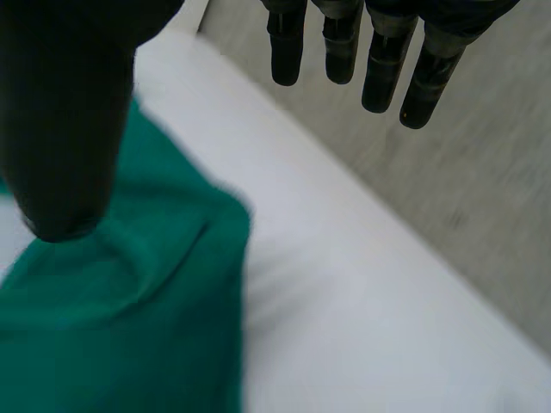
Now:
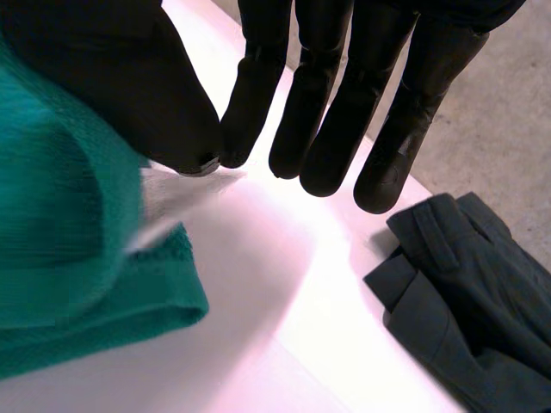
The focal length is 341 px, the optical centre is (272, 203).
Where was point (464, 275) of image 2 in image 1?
out of view
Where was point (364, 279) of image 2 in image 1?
out of view
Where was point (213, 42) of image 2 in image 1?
[331, 227]
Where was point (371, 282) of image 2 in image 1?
out of view
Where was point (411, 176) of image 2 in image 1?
[543, 358]
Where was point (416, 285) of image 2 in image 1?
out of view
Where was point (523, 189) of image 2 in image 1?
out of view
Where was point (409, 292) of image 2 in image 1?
out of view
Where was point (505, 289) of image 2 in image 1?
out of view
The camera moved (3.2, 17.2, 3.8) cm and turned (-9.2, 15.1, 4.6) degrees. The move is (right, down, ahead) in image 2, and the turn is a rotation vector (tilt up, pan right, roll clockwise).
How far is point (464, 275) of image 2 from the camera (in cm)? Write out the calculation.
Same point in image 1: out of view, so can't triangulate
Depth ≈ 24.3 cm
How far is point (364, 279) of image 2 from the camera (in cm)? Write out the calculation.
Same point in image 1: out of view, so can't triangulate
Depth ≈ 26.1 cm
